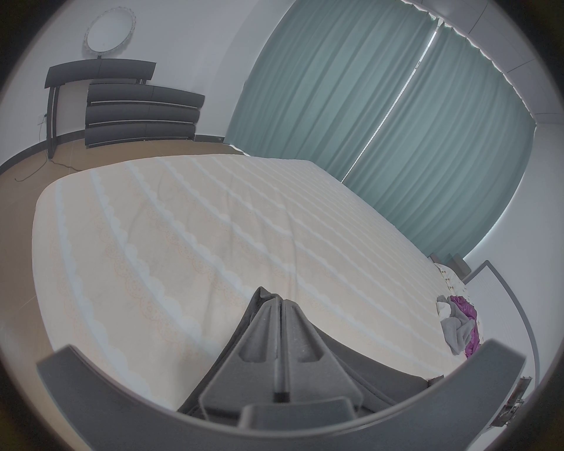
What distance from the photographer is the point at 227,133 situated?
2.020m

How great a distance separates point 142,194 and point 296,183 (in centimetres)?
50.8

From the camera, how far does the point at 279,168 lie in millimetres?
646

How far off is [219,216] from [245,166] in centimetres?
29.1

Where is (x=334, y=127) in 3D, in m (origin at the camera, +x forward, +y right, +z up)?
(1.363, 0.547, 1.020)

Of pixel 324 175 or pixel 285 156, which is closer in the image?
pixel 324 175

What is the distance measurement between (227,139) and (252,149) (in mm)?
528

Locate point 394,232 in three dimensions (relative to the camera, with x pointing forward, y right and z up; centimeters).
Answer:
(92.0, 80.1, -5.1)

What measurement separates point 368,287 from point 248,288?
27.7 centimetres

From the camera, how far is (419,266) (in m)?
0.676

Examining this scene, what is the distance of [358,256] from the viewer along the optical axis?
0.389 meters

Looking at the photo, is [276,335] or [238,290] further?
[238,290]

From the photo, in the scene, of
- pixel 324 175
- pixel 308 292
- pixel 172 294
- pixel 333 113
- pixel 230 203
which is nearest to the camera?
pixel 172 294

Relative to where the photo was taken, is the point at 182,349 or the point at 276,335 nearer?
the point at 276,335

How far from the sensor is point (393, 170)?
4.010 feet

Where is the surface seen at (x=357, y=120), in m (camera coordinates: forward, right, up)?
(1.228, 0.755, 1.047)

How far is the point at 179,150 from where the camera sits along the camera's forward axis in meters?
1.302

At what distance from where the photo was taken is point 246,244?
9.48 inches

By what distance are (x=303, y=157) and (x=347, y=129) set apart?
56.0cm

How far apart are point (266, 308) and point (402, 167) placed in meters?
1.715

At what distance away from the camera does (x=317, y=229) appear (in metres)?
0.388

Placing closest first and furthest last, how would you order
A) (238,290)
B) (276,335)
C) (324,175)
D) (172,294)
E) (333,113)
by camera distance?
(276,335) < (172,294) < (238,290) < (324,175) < (333,113)

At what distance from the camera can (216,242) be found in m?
0.215
